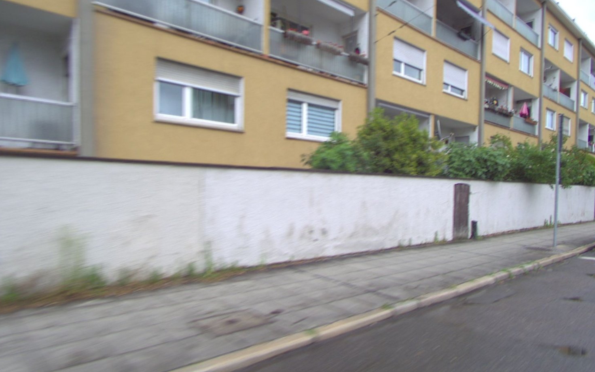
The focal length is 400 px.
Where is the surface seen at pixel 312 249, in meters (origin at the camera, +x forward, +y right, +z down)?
(8.01, 0.29, 1.22)

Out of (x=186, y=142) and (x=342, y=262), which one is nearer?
(x=342, y=262)

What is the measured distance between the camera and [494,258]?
29.5 feet

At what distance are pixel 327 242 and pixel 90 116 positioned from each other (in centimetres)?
531

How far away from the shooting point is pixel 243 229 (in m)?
6.90

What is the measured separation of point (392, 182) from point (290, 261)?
365 centimetres

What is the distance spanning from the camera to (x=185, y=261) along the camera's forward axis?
6.13 m

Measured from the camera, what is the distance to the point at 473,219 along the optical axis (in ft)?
42.1

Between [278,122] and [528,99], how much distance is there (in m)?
22.7

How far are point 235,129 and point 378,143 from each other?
12.2ft

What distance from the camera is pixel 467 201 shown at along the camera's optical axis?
41.4 ft

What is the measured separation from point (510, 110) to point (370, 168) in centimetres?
1670

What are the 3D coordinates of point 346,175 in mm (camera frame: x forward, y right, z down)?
(8654, 1054, -217)

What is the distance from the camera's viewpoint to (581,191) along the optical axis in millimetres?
21285

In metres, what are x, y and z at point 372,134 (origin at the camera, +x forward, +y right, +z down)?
(10.41, 1.94, -1.29)

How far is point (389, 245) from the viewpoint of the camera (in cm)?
975

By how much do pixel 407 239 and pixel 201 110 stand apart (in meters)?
6.19

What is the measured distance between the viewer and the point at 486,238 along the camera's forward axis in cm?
1265

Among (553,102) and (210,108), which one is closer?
(210,108)

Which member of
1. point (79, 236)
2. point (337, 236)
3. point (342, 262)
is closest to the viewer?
point (79, 236)

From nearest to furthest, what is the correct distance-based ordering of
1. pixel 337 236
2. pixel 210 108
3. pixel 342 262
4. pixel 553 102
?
pixel 342 262, pixel 337 236, pixel 210 108, pixel 553 102

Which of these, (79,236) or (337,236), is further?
(337,236)

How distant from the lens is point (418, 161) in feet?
36.9
